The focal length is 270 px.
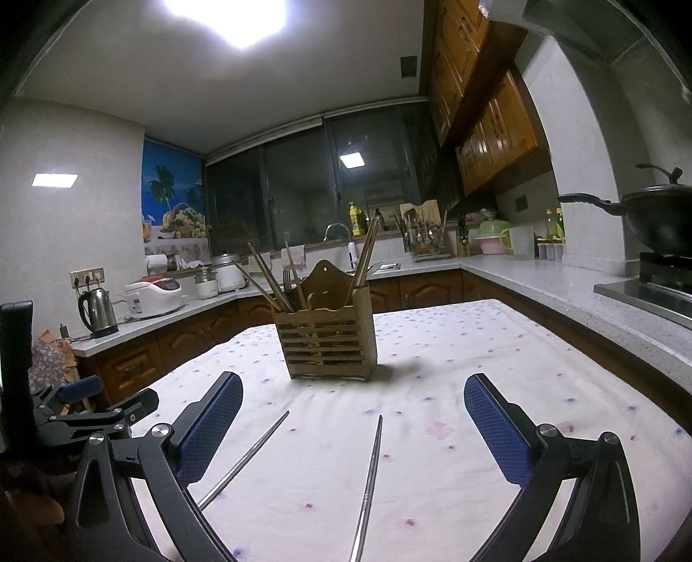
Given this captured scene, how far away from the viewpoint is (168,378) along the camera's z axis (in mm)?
447

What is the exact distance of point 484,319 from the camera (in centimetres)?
54.4

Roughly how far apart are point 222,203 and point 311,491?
273.7cm

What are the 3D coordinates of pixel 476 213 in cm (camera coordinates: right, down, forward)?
(96.1, -64.1, 182.8)

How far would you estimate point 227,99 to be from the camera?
4.773ft

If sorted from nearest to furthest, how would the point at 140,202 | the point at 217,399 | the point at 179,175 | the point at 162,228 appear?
the point at 217,399
the point at 140,202
the point at 162,228
the point at 179,175

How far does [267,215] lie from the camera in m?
2.274

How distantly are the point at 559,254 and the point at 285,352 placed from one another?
1.064 metres

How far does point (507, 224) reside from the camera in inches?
60.33

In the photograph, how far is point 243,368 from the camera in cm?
48.7

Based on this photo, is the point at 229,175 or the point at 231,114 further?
the point at 229,175

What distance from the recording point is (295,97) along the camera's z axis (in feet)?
5.507

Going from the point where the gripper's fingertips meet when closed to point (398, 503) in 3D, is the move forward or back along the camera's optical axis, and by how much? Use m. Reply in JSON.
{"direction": "forward", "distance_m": 0.028}

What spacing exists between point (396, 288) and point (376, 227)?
1.110 meters

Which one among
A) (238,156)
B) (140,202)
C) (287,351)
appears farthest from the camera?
(238,156)

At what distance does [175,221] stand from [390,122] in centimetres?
205.7

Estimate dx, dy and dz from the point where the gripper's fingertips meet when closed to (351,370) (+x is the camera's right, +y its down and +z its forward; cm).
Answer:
(-0.2, 7.4, 26.2)

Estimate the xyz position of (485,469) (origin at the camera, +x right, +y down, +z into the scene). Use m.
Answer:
(0.112, 0.145, 0.167)

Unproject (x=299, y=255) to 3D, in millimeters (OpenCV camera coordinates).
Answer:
(-412, -331, 2079)

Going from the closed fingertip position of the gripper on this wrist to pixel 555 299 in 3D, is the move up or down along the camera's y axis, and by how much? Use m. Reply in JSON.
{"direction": "up", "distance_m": 0.031}

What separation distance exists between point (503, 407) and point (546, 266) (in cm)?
95.9

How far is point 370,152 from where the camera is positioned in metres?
2.028

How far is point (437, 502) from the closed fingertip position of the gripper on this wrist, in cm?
13.7

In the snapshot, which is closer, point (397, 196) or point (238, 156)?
point (397, 196)

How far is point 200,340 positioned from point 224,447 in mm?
1246

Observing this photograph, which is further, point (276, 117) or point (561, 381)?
point (276, 117)

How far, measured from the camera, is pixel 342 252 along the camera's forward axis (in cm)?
201.7
